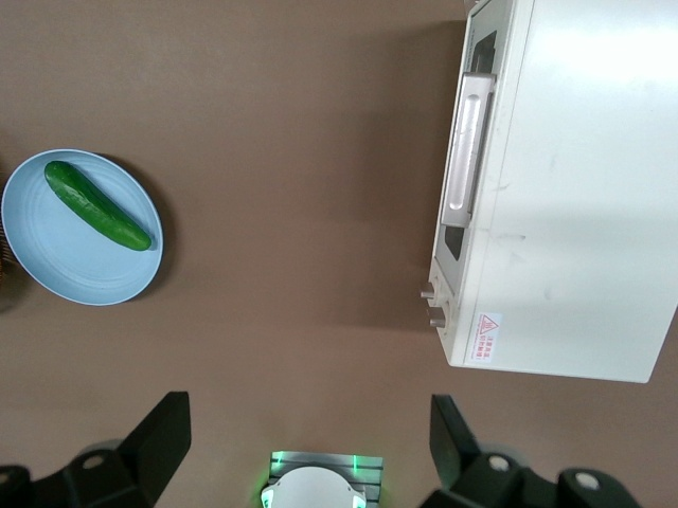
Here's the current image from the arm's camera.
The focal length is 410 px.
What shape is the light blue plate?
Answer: Round
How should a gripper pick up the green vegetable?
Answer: Gently, across its middle.
How far do I shift left or right to line up with the oven at (572, 191) (inches)?
Answer: Right: 8.1 in
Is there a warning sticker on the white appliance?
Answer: Yes, the white appliance has a warning sticker on it.
